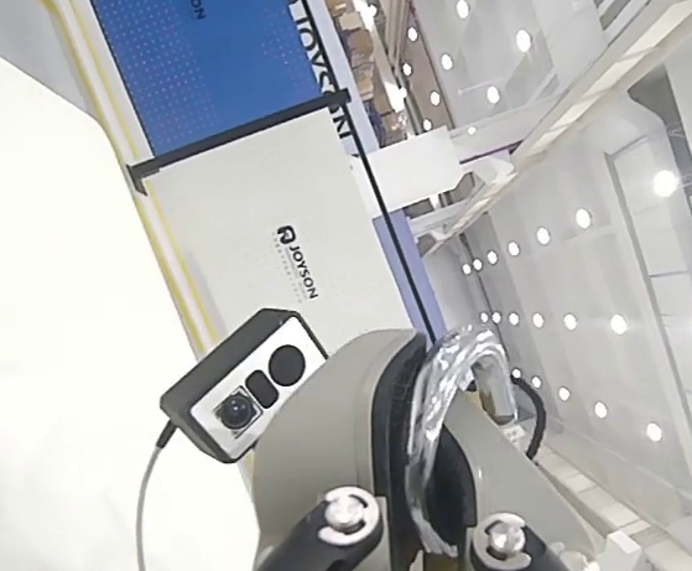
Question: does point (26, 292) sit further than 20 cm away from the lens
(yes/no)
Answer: Yes

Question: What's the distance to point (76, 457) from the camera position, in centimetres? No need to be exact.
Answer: I'd estimate 40 cm.

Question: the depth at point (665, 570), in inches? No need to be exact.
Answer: Maybe 238 in.

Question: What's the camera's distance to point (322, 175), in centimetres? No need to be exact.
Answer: I'd say 320 cm.

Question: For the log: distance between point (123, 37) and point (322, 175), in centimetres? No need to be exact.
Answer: About 115 cm.

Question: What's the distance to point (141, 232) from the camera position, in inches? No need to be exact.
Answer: Its depth is about 29 in.

